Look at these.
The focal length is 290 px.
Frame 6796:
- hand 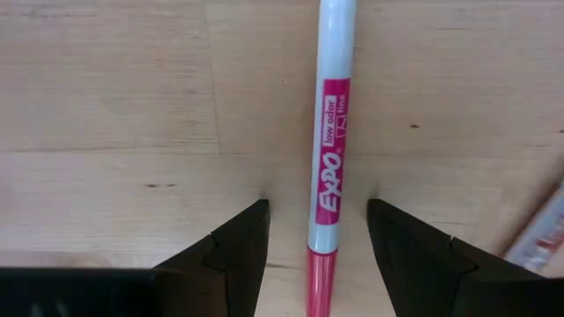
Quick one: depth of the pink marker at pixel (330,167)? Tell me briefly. About 8.8 centimetres from the camera.
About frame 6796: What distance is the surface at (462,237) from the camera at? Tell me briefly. Looks like 10.7 centimetres.
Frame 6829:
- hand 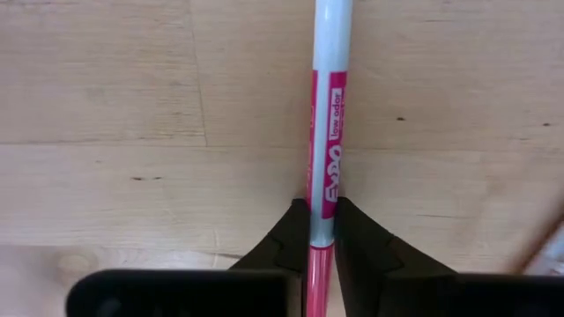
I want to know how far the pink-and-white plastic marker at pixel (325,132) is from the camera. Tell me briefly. 8.3 centimetres or so.
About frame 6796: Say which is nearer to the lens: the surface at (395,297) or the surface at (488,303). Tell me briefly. The surface at (488,303).
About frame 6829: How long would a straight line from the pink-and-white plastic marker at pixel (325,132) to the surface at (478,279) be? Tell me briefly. My estimate is 5.5 centimetres.
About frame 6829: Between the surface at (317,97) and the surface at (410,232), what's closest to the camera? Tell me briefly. Looks like the surface at (317,97).
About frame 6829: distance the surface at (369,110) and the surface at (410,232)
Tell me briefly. Best guess: 4.9 centimetres.
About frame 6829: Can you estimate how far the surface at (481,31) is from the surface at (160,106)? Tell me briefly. My estimate is 9.2 centimetres.
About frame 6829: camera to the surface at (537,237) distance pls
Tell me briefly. Roughly 10.1 centimetres.
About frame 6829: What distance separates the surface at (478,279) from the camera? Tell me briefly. 3.4 centimetres.
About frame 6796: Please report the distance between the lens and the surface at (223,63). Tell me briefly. Roughly 8.5 centimetres.
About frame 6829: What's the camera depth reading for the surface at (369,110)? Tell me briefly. It's roughly 8.5 centimetres from the lens.
